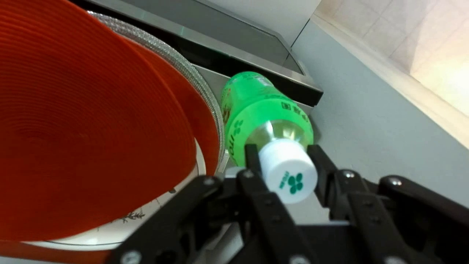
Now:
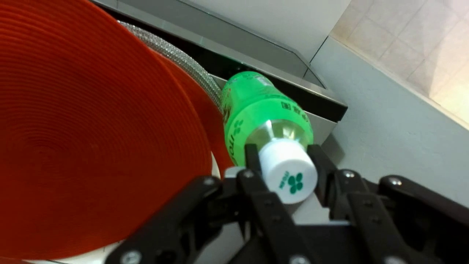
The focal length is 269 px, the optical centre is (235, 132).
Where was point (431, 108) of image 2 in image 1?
[397, 93]
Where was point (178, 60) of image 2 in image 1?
[161, 51]
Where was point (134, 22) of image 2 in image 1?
[116, 15]
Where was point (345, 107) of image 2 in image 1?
[321, 93]
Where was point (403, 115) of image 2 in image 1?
[373, 99]
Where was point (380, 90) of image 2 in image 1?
[354, 75]
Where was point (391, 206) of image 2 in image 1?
on the gripper
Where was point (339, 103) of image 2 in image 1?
[316, 90]
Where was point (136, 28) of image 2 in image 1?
[118, 21]
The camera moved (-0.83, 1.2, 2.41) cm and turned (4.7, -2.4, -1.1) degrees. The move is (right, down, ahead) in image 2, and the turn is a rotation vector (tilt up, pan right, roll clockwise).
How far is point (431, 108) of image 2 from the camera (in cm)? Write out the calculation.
Match in image 1: (397, 93)
Lens distortion: small
Corrected for the turn = (397, 93) rotated by (-4.7, 2.4, 1.1) degrees = (412, 118)
Disparity in x = 412 − 431 = -19 px
Pixels from centre = 412 − 235 = 177 px
Depth = (focal length × move right − pixels from centre × move ahead) / disparity = (269 × (-0.83) − 177 × 2.41) / (-19) = (-223.27 − 426.57) / (-19) = -649.84 / (-19) = 34.2 cm
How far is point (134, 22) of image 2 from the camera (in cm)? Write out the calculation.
Match in image 1: (116, 15)
Lens distortion: small
Corrected for the turn = (116, 15) rotated by (-4.7, 2.4, 1.1) degrees = (135, 40)
Disparity in y = 40 − 22 = 18 px
Pixels from centre = 40 − 132 = -92 px
Depth = (focal length × move down − pixels from centre × move ahead) / disparity = (269 × 1.2 − (-92) × 2.41) / 18 = (322.8 − (-221.72)) / 18 = 544.52 / 18 = 30.3 cm
